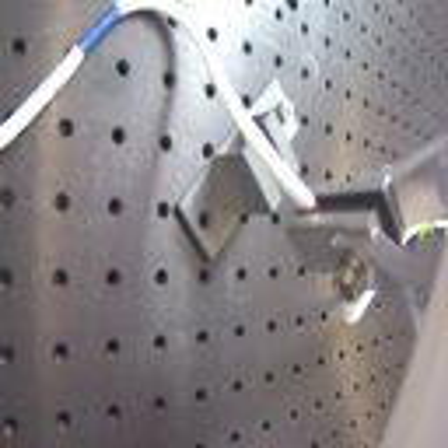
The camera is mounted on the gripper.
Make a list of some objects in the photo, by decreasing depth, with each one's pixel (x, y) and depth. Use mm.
gray metal bracket: [236, 183], 189 mm
white cable: [29, 110], 135 mm

